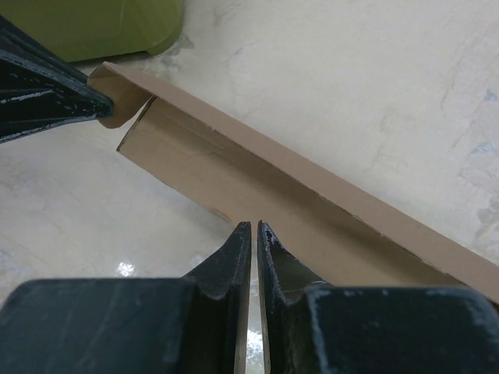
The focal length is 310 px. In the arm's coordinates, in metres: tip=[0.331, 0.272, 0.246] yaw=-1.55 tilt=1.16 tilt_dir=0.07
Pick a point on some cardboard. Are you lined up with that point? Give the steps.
Cardboard: pixel (354, 239)
Spot straight below the gripper: (277, 258)
Offset right in the image ≈ 0.055 m
Offset up in the image ≈ -0.001 m
Image right, in the arm's axes = (cos(yaw), sin(yaw)) = (cos(-1.55), sin(-1.55)) = (0.021, -1.000)
Image up, in the arm's axes = (-sin(yaw), cos(yaw)) = (1.000, 0.021)
Move = offset right × image right + offset up × image up = 0.055 × (0.021, -1.000) + (-0.001) × (1.000, 0.021) = (0.000, -0.055) m
Goal = tip + move = (0.331, 0.272) + (0.000, -0.055) = (0.331, 0.217) m
Length of the move = √(0.000² + (-0.055)²) = 0.055 m
Lined up (within 0.02 m)? 0.055 ≥ 0.02, so no
